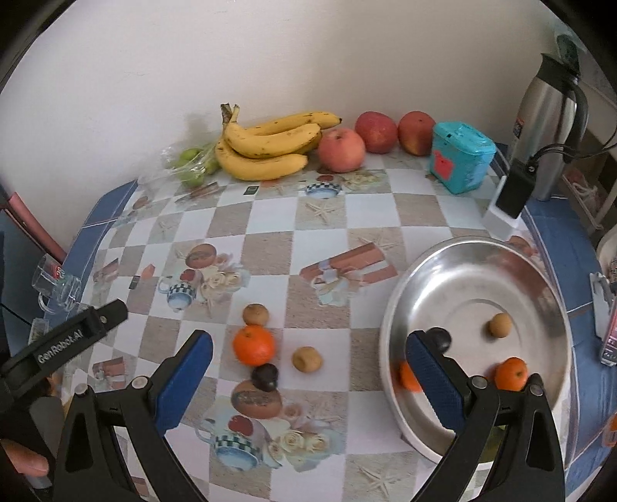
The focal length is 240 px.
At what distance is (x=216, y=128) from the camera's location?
0.422m

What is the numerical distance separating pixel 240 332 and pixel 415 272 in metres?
0.173

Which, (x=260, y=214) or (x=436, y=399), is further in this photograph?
(x=260, y=214)

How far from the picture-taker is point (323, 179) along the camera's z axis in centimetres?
34.2

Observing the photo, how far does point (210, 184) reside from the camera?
39.8 centimetres

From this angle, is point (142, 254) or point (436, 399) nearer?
point (436, 399)

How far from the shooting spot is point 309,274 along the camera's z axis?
0.262 m

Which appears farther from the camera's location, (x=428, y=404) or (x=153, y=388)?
(x=428, y=404)

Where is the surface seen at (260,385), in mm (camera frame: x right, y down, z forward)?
(-42, 109, 193)

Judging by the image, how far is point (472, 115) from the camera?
324 millimetres

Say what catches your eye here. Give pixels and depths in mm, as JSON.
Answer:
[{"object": "kiwi", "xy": [500, 325], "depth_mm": 170}, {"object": "dark plum", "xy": [265, 377], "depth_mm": 194}, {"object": "teal box", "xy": [461, 156], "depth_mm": 236}, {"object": "table", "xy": [270, 247], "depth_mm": 290}, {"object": "steel bowl", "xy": [401, 301], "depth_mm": 200}]

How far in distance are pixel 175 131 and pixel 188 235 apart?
30.2cm

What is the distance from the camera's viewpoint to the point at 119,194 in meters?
0.500

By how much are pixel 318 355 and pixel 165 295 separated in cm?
22.4

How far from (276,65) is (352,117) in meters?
0.177

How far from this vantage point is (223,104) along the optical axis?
0.321 metres

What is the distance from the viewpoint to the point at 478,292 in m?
0.211

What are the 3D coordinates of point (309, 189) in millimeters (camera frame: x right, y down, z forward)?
(4, -112, 333)
